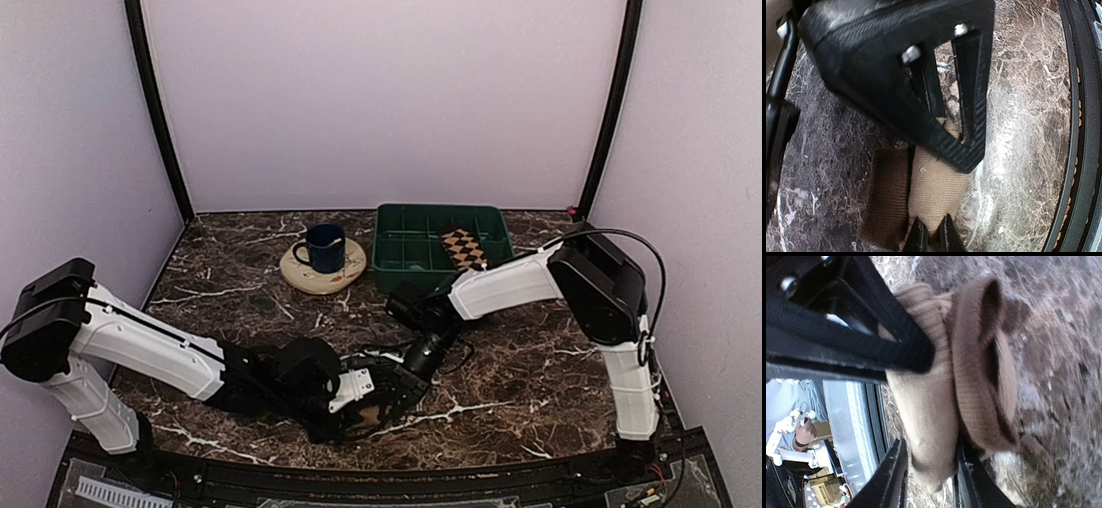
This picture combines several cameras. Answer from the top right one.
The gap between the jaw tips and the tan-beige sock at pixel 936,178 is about 3 centimeters.
